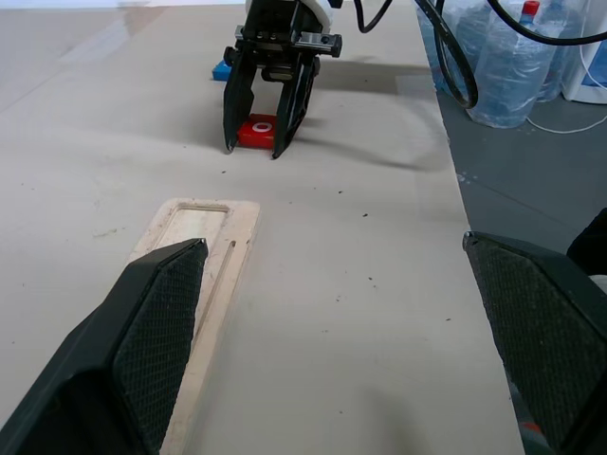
<question>5.1 centimetres wide hole, the red block pass or not</question>
<answer>yes</answer>
<question>Depth to the red block, please. No need to be exact. Write numbers in words.</question>
<answer>twenty-seven centimetres</answer>
